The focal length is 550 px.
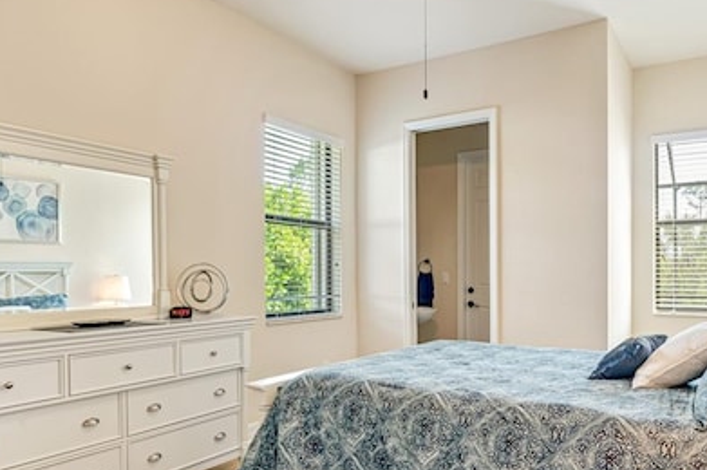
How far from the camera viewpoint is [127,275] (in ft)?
10.6

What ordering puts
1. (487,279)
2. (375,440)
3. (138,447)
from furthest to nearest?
(487,279)
(138,447)
(375,440)

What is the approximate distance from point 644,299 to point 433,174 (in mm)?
2555

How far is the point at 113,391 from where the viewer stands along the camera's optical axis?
269 cm

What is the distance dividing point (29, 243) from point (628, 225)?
4.21 metres

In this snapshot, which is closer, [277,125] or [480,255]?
[277,125]

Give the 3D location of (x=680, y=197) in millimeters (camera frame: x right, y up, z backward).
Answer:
(2801, 317, -4430)

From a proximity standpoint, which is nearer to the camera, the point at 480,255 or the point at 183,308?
the point at 183,308

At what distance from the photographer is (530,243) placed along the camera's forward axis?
398 cm

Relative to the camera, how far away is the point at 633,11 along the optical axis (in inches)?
143

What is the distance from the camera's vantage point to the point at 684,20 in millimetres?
3734

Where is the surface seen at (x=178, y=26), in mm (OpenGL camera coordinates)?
(-1038, 1256, -3589)

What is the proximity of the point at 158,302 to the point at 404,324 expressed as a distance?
205 cm

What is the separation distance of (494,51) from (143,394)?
3.38m

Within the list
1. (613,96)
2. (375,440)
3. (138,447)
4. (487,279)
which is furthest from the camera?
(487,279)

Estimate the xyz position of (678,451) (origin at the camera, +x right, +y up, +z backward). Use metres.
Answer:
(0.90, -0.60, -1.39)

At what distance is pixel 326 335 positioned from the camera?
4.52 metres

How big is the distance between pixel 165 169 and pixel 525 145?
8.15 feet

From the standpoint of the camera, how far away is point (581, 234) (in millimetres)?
3737

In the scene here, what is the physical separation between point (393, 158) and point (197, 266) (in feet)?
6.44

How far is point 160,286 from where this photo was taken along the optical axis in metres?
3.33

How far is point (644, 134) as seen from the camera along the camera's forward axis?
4597 mm

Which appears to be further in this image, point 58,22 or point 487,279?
point 487,279
